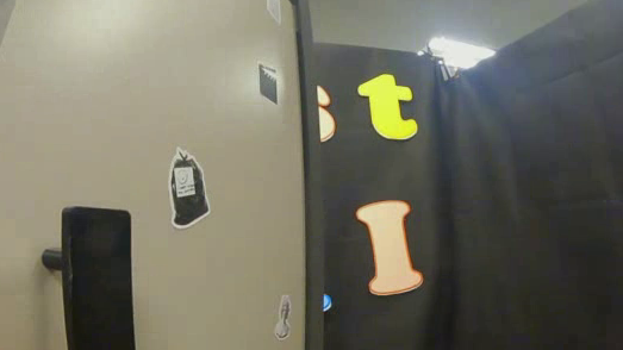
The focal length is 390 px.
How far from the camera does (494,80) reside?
43.80 inches

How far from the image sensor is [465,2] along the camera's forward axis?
2.127 metres

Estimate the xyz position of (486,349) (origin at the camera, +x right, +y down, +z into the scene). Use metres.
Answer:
(0.516, 0.530, 0.880)

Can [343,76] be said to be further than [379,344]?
Yes

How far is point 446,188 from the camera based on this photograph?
45.83 inches

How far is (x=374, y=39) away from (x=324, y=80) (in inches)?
59.65

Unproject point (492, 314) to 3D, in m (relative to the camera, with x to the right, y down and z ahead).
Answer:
(0.525, 0.423, 0.912)

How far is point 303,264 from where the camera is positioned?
1.268 ft

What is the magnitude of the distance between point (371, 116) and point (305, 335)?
3.131 feet

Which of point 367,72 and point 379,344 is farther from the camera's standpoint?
point 367,72

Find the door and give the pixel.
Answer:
(149, 238)

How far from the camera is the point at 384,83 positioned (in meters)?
1.294

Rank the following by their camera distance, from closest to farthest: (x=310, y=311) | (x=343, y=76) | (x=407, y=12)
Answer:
(x=310, y=311) → (x=343, y=76) → (x=407, y=12)

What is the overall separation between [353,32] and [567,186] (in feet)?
6.643

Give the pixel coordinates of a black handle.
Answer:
[98, 298]

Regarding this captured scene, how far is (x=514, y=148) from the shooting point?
3.313ft

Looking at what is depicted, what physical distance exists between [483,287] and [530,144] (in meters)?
0.475

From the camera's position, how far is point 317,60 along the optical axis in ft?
4.164

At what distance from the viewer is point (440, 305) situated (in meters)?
1.005
